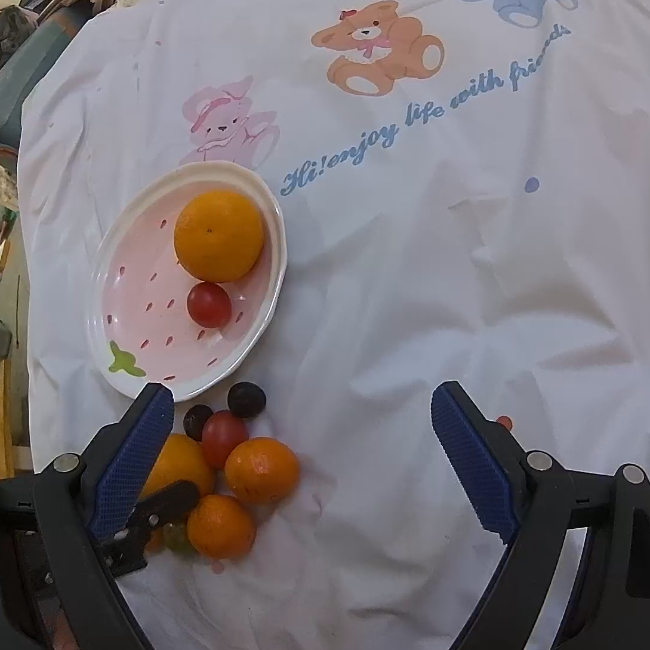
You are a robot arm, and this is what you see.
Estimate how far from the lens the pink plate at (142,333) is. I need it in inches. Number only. 11.4
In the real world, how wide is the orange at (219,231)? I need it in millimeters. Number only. 63
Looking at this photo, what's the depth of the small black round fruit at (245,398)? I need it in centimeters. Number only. 22.2
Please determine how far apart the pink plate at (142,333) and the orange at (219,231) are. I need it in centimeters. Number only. 12.5
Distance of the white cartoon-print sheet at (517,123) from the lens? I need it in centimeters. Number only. 19.5
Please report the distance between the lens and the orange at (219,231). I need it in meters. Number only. 0.231
